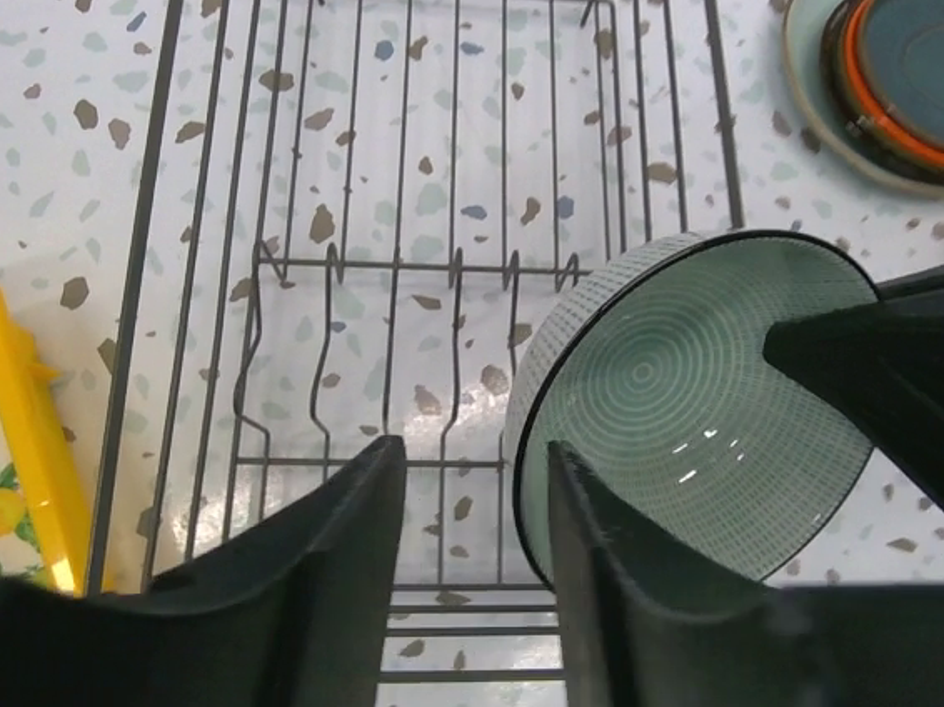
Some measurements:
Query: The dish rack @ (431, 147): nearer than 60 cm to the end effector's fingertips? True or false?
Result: true
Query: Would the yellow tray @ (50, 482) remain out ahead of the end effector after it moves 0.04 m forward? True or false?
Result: true
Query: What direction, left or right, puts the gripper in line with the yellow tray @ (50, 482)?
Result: left
